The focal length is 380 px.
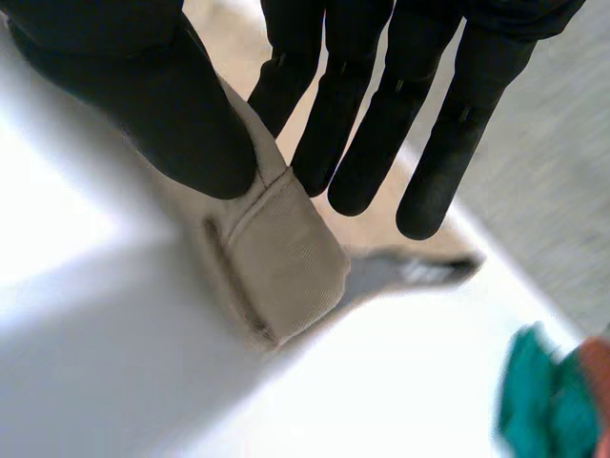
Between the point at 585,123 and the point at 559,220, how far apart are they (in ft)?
0.44

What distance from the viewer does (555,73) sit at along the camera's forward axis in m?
0.51

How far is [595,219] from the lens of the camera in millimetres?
506

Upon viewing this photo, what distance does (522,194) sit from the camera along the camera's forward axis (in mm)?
552

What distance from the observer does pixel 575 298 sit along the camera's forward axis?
1.742 ft

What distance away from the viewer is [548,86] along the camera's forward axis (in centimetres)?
51.4

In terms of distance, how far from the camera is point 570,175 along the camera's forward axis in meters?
0.52

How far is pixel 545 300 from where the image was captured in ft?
1.80

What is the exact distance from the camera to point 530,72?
0.52m

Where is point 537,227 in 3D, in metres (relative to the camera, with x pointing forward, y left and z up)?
(0.546, -0.345, -0.002)

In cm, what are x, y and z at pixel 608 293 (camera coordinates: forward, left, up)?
(50.8, -41.9, -9.2)

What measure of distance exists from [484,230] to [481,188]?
0.07 m

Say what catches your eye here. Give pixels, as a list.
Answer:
- shorts (277, 262)

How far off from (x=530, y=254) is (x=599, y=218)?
0.317 feet
